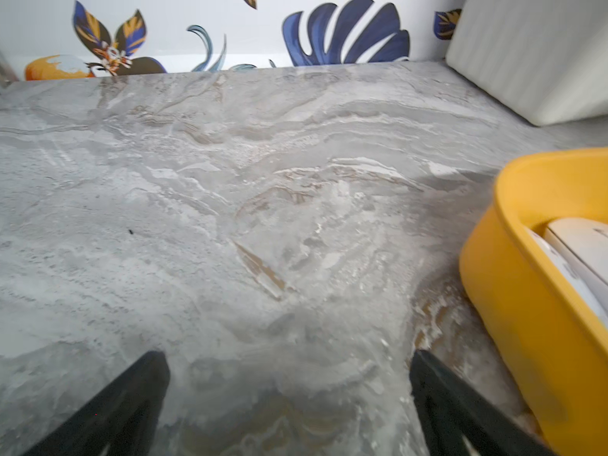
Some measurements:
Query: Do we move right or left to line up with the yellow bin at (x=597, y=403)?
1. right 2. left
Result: 1. right
